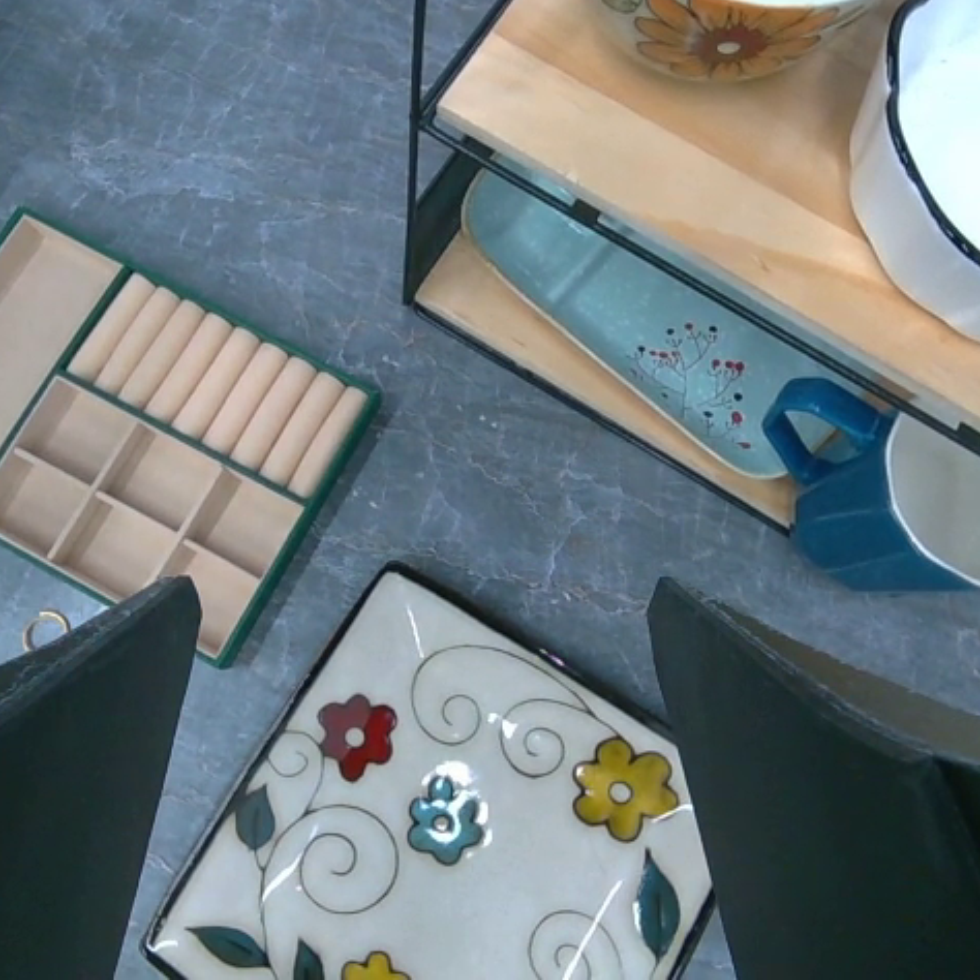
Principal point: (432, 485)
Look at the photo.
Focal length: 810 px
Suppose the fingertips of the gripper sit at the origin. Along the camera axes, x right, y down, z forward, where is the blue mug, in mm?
[174, -12, 147]

